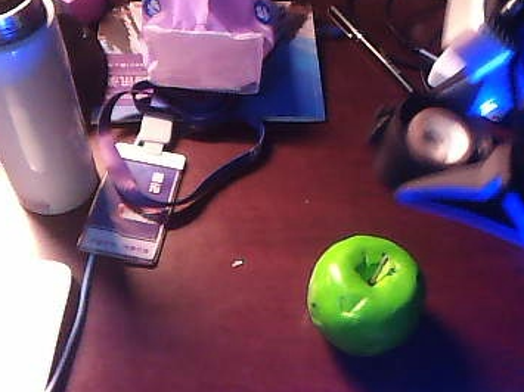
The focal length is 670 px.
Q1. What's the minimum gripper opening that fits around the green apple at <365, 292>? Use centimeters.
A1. It measures about 7.9 centimeters.

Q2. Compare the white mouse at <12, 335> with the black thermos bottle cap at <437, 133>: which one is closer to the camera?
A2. That would be the black thermos bottle cap.

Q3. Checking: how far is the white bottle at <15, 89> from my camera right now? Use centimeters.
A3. The depth is 42.1 centimeters.

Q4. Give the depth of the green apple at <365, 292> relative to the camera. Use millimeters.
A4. Depth: 440 millimeters.

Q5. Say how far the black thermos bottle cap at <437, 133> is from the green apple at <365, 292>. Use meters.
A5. Around 0.119 meters, point to point.

